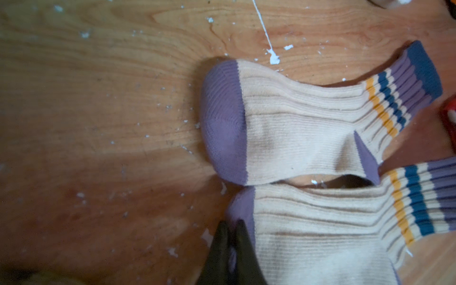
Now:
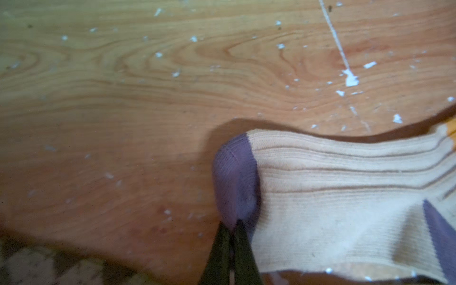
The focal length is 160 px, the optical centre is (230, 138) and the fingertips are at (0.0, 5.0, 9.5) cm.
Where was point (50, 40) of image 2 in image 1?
out of view
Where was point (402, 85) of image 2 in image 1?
[312, 66]
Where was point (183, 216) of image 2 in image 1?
[102, 196]
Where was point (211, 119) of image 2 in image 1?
[134, 89]
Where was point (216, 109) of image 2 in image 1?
[141, 78]
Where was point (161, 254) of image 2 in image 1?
[74, 245]
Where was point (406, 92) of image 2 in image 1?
[315, 73]
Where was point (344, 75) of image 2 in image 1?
[268, 54]
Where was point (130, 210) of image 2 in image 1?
[22, 199]
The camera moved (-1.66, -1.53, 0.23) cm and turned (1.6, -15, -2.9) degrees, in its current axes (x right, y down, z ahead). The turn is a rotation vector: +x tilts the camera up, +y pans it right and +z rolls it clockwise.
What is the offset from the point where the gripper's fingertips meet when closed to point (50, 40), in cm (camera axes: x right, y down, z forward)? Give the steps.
Match in image 1: out of view, so can't triangulate
Estimated depth ~ 10.6 cm
Right of the camera ~ -12.0 cm
Down from the camera ~ -6.1 cm
Offset = (right, down, depth) - fingertips = (-12.0, -6.1, 10.6) - (0.0, 5.0, 9.5) = (-12.0, -11.1, 1.1) cm
Between the fingers? no
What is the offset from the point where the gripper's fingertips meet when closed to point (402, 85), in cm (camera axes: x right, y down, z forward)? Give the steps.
Match in image 1: (312, 66)
Lens distortion: small
With the camera's turn undone = (312, 66) rotated by (-1.6, 15, 2.9) degrees = (378, 64)
Shift in x = 378 - 402 = -24 px
Pixels from centre = 378 - 230 = 148 px
Depth = (focal length * move right - pixels from centre * move ahead) / shift = (160 * (-1.66) - 148 * 0.23) / (-24) = (-265.6 - 34.04) / (-24) = -299.64 / (-24) = 12.5 cm
Right of the camera ~ 13.5 cm
Down from the camera ~ -3.8 cm
Offset = (right, down, depth) - fingertips = (13.5, -3.8, 12.5) - (0.0, 5.0, 9.5) = (13.5, -8.8, 3.0) cm
Between the fingers? no
